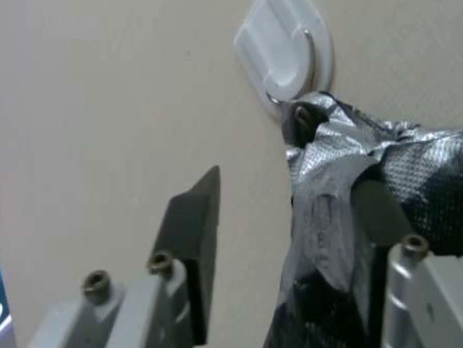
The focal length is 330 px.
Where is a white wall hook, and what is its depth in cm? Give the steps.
Position in the image: (284, 43)
Edges: (241, 62), (321, 15)
Apparent size = √((321 − 241)² + (62 − 15)²) = 93 px
Actual size ≈ 4.5 cm
Distance = focal length × actual size ÷ apparent size = 330 × 4.5 ÷ 93 = 16.0 cm
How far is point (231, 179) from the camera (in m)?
0.18
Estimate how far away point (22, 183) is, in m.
0.45
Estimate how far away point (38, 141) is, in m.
0.40
